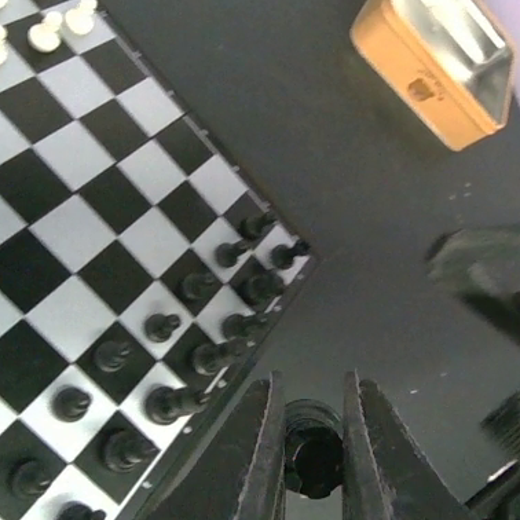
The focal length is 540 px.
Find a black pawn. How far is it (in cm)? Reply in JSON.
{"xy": [70, 403], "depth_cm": 24.6}
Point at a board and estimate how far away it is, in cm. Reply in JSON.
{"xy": [46, 211], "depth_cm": 27.4}
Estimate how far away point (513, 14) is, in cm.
81.3
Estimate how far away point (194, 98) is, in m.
0.383
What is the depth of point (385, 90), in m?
0.548
